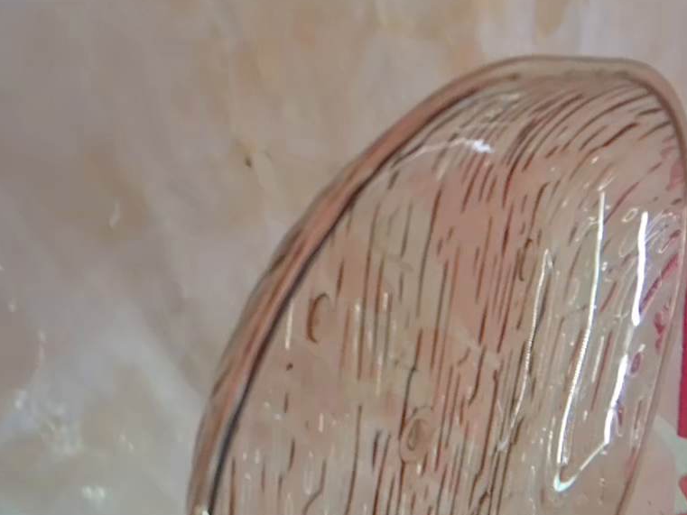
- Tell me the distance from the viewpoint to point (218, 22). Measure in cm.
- 11.4 centimeters
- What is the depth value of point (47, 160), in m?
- 0.096 meters
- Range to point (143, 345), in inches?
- 4.8 inches
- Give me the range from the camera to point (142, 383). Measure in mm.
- 125 millimeters
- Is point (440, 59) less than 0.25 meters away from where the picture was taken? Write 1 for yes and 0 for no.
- 1
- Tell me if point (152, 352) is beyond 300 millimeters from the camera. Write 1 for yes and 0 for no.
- 0
